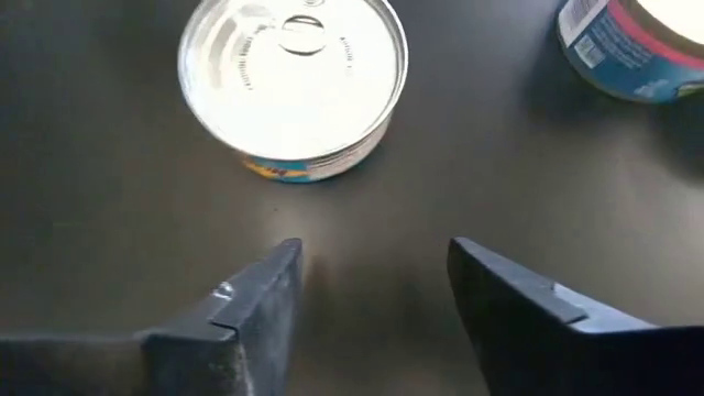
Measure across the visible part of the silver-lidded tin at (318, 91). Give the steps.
Real span ≈ 7.4 cm
Opposite edges: (183, 91), (400, 91)
Span in pixels = 400 - 183 = 217 px
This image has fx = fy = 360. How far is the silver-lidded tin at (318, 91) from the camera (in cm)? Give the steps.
Depth = focal length · real span / span in pixels = 360 · 7.4 / 217 = 12.3 cm
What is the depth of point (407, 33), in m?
0.176
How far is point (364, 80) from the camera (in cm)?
12.4
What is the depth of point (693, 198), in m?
0.159
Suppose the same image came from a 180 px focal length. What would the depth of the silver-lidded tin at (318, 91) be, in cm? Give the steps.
Depth = focal length · real span / span in pixels = 180 · 7.4 / 217 = 6.1 cm
